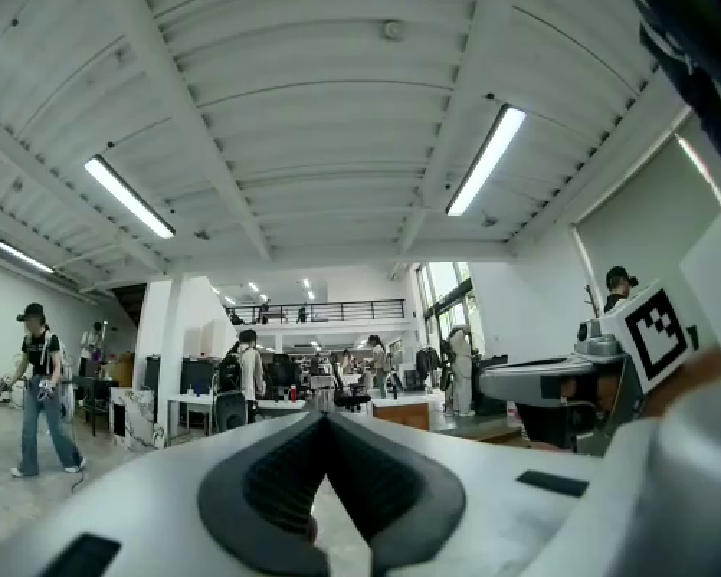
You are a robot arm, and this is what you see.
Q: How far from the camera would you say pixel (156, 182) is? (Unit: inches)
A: About 59.0 inches
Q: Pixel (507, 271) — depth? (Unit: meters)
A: About 3.642 meters
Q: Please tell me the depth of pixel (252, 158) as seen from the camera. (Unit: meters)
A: About 1.651 meters
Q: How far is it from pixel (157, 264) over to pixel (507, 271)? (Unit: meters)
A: About 5.981 meters
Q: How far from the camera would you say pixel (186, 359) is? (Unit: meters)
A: About 2.558 meters
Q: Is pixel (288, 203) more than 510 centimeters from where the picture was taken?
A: No
